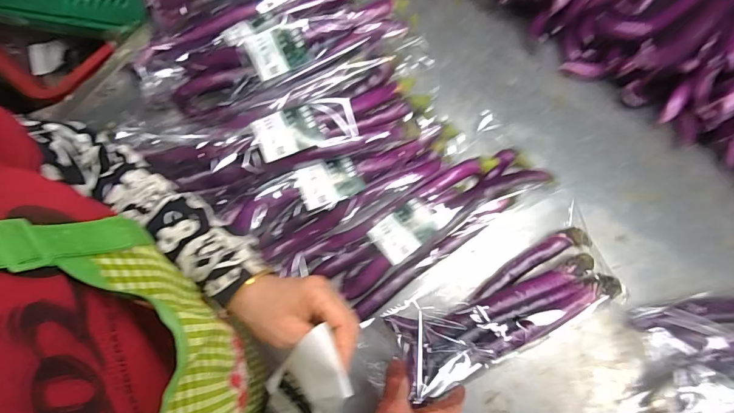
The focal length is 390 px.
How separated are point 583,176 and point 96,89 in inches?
30.19

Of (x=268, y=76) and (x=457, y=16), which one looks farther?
(x=457, y=16)

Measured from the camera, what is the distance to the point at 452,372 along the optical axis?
1.465ft

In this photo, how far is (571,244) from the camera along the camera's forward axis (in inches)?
20.80

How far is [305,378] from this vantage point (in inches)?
13.43

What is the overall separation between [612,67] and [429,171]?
323 millimetres

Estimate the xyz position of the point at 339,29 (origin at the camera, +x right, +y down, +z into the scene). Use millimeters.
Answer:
(-41, -267, 585)

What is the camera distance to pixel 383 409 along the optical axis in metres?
0.390

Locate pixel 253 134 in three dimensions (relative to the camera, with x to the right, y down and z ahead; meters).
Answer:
(-0.146, -0.092, 0.497)

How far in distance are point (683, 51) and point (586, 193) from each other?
8.89 inches

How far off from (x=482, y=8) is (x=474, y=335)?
20.73 inches

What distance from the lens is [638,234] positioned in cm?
55.9

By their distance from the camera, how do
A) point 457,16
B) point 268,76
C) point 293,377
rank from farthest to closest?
point 457,16 → point 268,76 → point 293,377

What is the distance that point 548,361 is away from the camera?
20.39 inches

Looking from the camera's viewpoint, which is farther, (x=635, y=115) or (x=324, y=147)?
(x=635, y=115)

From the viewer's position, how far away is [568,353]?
0.521 m

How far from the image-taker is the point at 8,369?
185 millimetres

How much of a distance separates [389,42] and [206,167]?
32.7cm

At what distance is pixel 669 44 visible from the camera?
0.529m

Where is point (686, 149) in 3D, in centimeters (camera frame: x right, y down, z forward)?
(48.0, -8.6, 58.2)

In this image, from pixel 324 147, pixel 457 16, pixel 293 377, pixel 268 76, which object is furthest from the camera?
pixel 457 16

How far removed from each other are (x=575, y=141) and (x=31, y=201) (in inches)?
25.25

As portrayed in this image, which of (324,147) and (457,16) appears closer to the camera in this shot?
(324,147)
